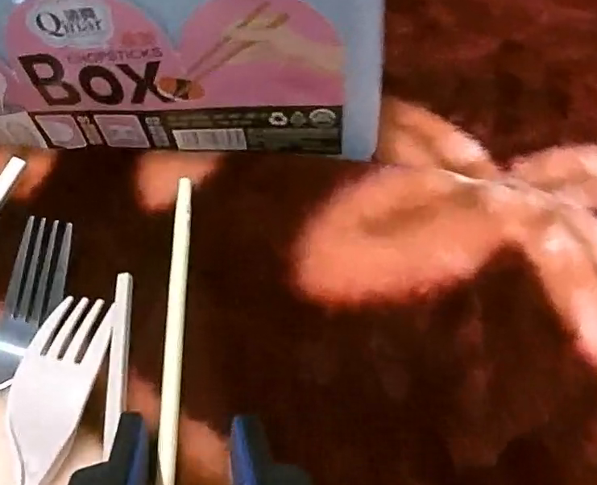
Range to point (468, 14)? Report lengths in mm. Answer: 229 millimetres
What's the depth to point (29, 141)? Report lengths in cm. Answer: 19.0 centimetres
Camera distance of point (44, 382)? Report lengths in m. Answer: 0.119 metres
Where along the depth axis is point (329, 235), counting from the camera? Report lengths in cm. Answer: 15.4 centimetres
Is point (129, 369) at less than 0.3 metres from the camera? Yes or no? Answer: Yes
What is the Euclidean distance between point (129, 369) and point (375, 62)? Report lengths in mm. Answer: 121 millimetres
